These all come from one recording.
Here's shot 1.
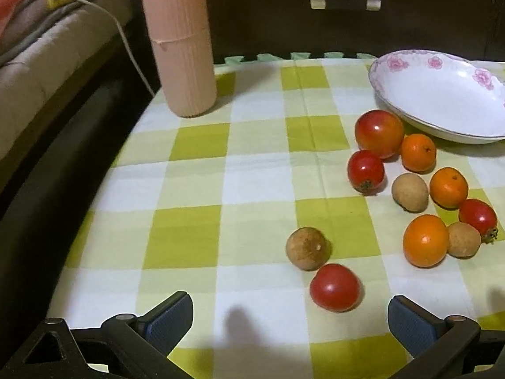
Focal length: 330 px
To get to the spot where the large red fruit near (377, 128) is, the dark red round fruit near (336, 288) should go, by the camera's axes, 4.6 cm right, 11.5 cm up and 7.5 cm forward.
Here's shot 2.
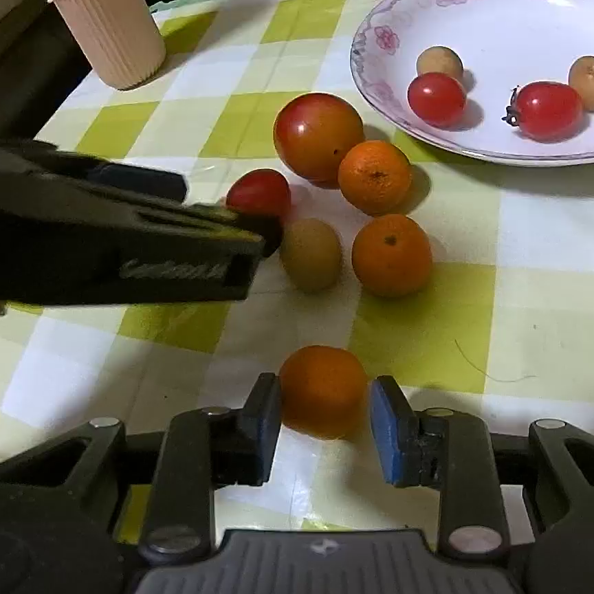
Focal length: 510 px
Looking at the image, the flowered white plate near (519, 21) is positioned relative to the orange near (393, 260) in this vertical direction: up.
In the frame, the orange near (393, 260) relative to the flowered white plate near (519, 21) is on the left.
